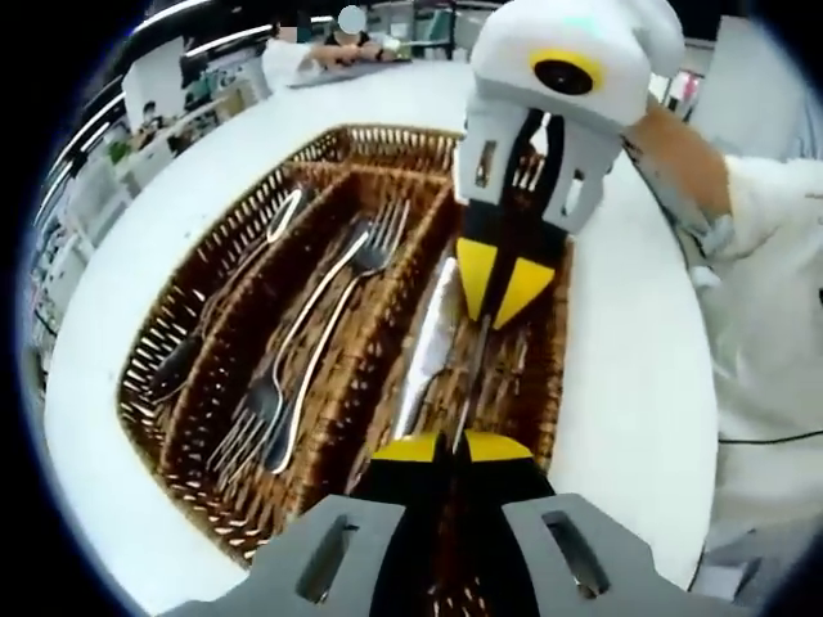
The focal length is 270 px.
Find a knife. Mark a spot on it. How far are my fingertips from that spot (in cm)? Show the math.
Where the fingertips would meet: pixel (433, 422), depth ≈ 12.4 cm
Knife: pixel (435, 334), depth ≈ 16.4 cm
Forward = object depth − fingertip depth = 16.4 − 12.4 = 4.0 cm
Right of the fingertips ≈ 0.0 cm
Down from the fingertips ≈ -4.0 cm
Straight-line distance = √(forward² + right² + down²) = √(4.0² + 0.0² + (-4.0)²) = 5.7 cm
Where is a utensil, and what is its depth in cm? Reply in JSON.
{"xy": [373, 257], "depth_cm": 18.8}
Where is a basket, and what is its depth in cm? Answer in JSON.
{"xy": [361, 167], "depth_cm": 18.8}
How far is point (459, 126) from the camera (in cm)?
35.9
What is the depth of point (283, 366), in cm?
14.6
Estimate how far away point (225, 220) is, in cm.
16.0
